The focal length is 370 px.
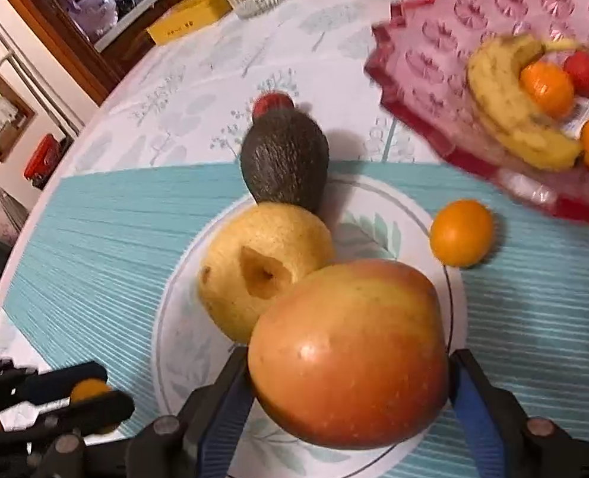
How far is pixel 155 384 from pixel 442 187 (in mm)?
226

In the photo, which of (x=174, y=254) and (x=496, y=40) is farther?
(x=174, y=254)

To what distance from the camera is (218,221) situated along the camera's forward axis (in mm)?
270

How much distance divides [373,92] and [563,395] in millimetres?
254

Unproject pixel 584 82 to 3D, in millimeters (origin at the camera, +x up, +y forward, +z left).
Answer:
(111, 168, -187)

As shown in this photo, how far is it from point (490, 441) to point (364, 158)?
0.20 m

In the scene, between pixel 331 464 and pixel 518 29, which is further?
pixel 518 29

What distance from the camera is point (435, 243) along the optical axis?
0.17 meters

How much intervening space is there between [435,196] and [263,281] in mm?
113

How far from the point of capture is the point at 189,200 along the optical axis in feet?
0.99

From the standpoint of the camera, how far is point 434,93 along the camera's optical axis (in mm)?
190

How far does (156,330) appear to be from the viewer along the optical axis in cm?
24.4

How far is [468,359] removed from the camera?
9.7 cm

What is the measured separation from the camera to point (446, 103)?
7.41 inches

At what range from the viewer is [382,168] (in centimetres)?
22.9

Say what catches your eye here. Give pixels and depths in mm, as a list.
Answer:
- big red-yellow apple [347, 354]: 91 mm
- spotted banana [515, 107]: 155 mm
- small red fruit [582, 72]: 166 mm
- pitted yellow pear [262, 274]: 166 mm
- dark avocado [286, 162]: 204 mm
- loose mandarin [463, 232]: 155 mm

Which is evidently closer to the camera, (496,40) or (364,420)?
(364,420)

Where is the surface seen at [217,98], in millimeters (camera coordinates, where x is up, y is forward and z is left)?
(158, 382, 91)
